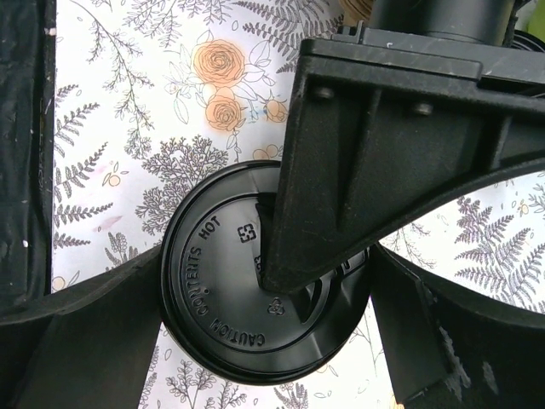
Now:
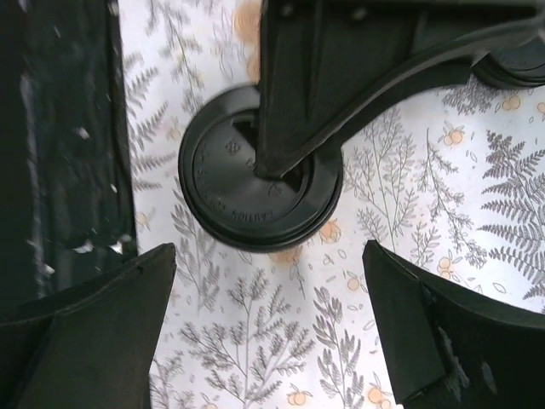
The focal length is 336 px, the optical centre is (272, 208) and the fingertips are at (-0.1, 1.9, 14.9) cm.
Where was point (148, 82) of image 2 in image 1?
[84, 116]
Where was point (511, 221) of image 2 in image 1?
[484, 290]
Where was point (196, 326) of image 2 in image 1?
out of view
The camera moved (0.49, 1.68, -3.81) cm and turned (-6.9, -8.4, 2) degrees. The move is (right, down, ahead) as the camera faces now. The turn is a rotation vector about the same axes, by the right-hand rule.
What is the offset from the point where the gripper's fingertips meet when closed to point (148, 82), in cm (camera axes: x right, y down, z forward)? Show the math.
In image 1: (84, 116)
Lens distortion: small
With the camera's turn undone = (84, 116) rotated by (6.9, 8.4, -2) degrees = (135, 85)
Shift in x = 135 - 148 = -13 px
Pixels from centre = 135 - 272 = -137 px
Depth = (focal length × move right - pixels from centre × move ahead) / shift = (336 × 0.49 - (-137) × (-3.81)) / (-13) = (164.64 - 521.97) / (-13) = -357.33 / (-13) = 27.5 cm
Right of the camera ≈ -10.3 cm
Down from the camera ≈ -10.4 cm
From the fingertips = (right, down, depth) - fingertips = (-10.3, -10.4, 27.5) - (-0.1, 1.9, 14.9) = (-10.2, -12.3, 12.6) cm
Between the fingers? no
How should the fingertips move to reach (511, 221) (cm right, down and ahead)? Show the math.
In image 1: (484, 290)
Lens distortion: small
With the camera's turn undone = (484, 290) rotated by (6.9, 8.4, -2) degrees = (557, 246)
Shift in x = 557 - 511 = 46 px
Pixels from centre = 557 - 272 = 285 px
Depth = (focal length × move right - pixels from centre × move ahead) / shift = (336 × 0.49 - 285 × (-3.81)) / 46 = (164.64 - (-1085.85)) / 46 = 1250.49 / 46 = 27.2 cm
Right of the camera ≈ 19.6 cm
Down from the camera ≈ 1.1 cm
From the fingertips = (right, down, depth) - fingertips = (19.6, 1.1, 27.2) - (-0.1, 1.9, 14.9) = (19.7, -0.8, 12.3) cm
Between the fingers? no
